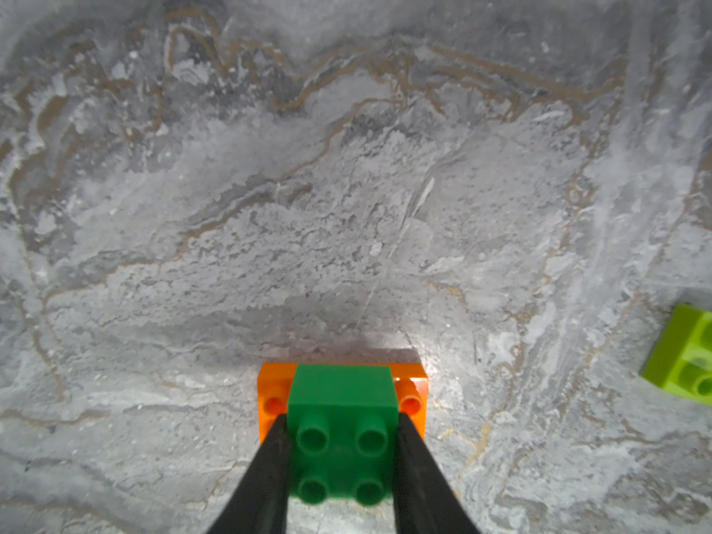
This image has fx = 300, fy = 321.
<question>Estimate how far from the lens the orange brick near 272,386 is. Use cm. Answer in JSON.</question>
<answer>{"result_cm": 10.6}</answer>
<question>How far is it from the orange brick near 272,386 over to the dark green brick near 341,386 in cm? Answer in JSON.</question>
<answer>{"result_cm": 3.2}</answer>
<question>Where along the depth axis is the surface at 39,355, counting from the camera in cm? Answer in JSON.</question>
<answer>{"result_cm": 11.0}</answer>
<question>camera to the surface at 588,89 distance pls
Use cm. Answer in JSON.</question>
<answer>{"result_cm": 10.4}</answer>
